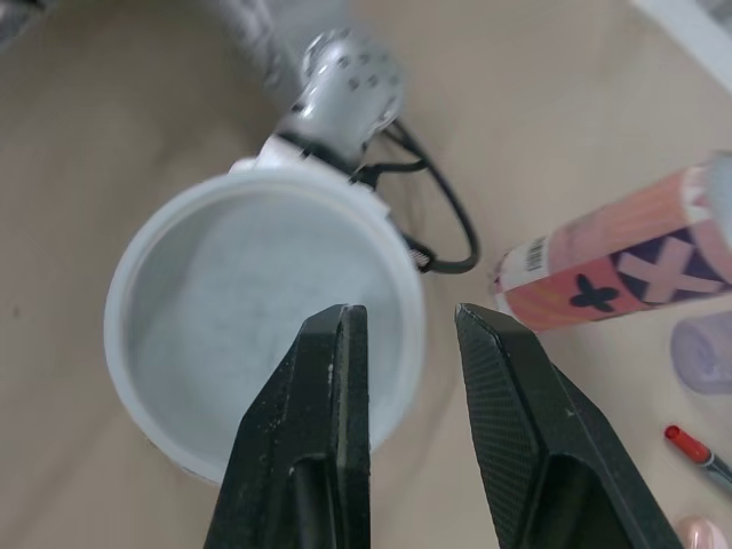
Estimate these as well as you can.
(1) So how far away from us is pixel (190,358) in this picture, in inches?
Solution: It's about 3.9 inches away.
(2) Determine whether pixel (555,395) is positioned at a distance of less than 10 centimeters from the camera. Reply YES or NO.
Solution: YES
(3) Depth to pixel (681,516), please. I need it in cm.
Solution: Looks like 33.7 centimeters.
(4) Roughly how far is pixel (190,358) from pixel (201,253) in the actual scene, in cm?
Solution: My estimate is 2.4 centimeters.
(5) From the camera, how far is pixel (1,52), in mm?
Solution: Maybe 221 millimeters.
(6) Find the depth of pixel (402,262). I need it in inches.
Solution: Depth: 4.1 inches.
